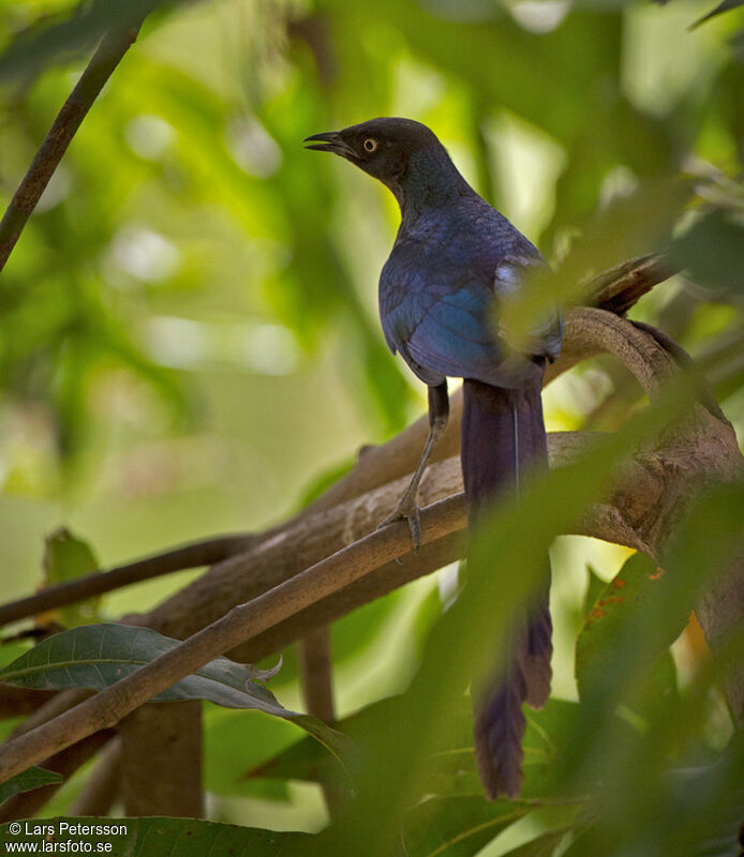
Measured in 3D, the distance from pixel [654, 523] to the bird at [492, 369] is 0.083 meters.
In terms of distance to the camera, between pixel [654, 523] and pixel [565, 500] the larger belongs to pixel [654, 523].
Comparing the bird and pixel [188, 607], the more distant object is pixel [188, 607].
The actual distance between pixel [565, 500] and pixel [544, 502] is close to 0.006 meters.
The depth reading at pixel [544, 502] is 0.391 meters.
